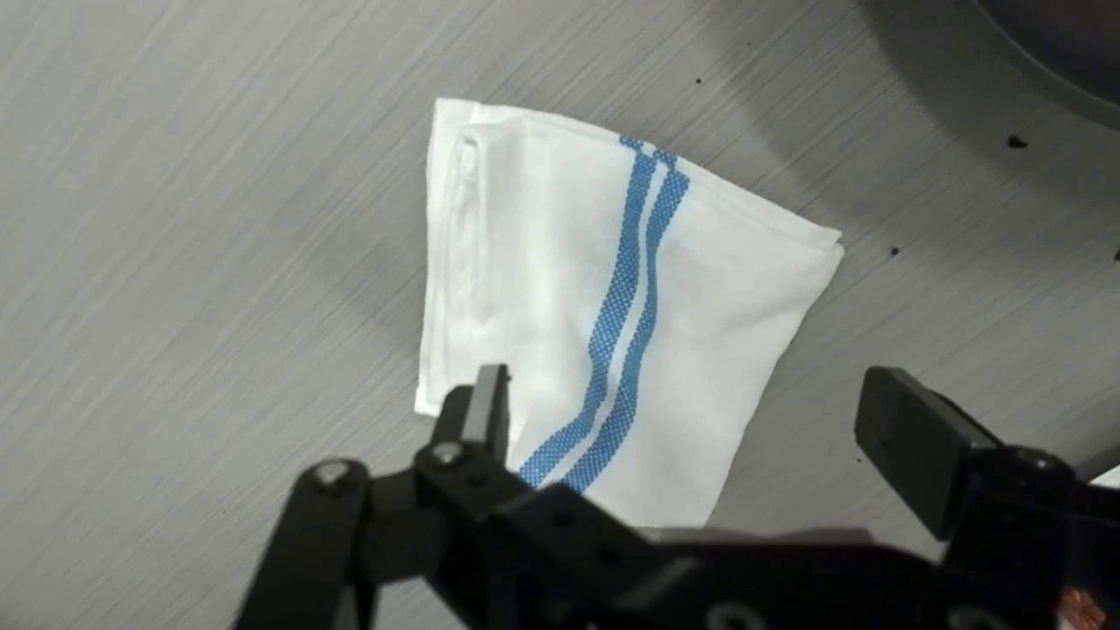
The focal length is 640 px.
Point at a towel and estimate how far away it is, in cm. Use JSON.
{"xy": [569, 288], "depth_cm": 24.4}
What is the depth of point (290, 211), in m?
0.258
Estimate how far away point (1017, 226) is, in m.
0.264
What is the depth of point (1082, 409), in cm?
30.3
